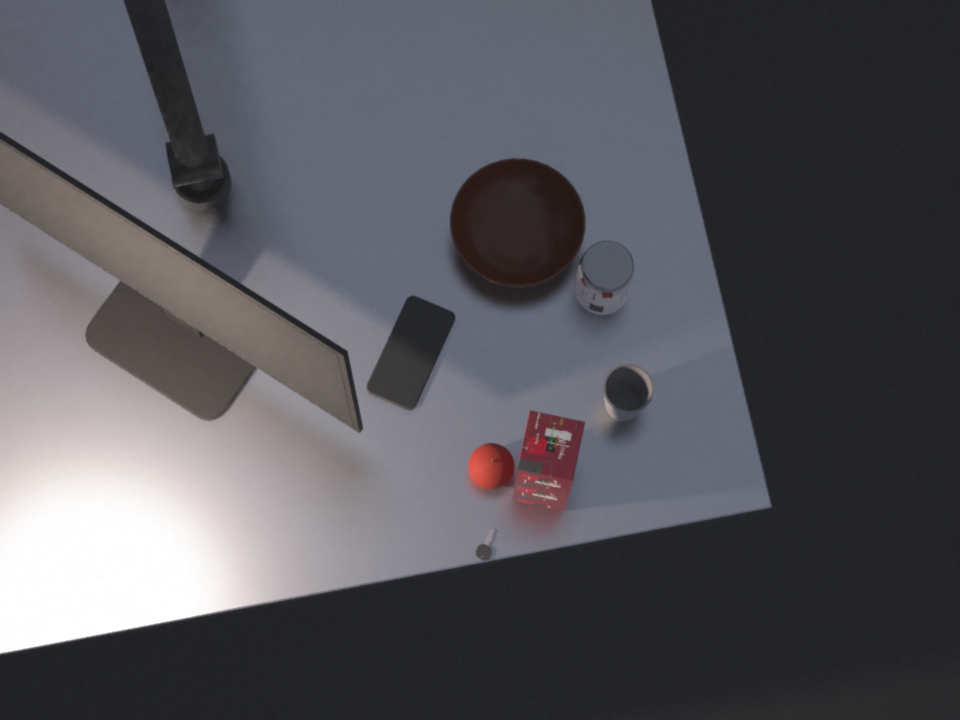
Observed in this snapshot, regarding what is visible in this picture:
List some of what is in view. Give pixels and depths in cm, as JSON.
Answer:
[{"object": "monitor", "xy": [186, 301], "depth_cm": 228.5}, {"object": "bowl", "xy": [517, 222], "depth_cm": 256.9}]

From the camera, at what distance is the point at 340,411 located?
2325 millimetres

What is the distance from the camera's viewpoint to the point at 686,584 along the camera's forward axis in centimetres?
317.1

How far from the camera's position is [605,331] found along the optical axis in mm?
2533

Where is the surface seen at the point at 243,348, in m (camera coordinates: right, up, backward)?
(-0.293, 0.014, -2.337)

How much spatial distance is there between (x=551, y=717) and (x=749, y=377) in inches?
26.65

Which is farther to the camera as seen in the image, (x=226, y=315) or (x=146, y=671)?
(x=146, y=671)

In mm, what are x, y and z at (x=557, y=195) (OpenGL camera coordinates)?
(105, 223, -2561)

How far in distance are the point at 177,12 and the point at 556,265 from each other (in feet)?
2.129

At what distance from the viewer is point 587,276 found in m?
2.440

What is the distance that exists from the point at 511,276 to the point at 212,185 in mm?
421

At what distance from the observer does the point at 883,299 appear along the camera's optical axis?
330.8 cm

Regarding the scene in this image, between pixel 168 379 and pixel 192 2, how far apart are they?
21.68 inches

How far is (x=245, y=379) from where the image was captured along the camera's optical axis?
2500 mm

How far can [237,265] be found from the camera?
255.1cm

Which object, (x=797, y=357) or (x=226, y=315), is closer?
(x=226, y=315)

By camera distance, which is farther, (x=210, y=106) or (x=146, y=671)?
(x=146, y=671)

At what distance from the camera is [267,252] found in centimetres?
255.7
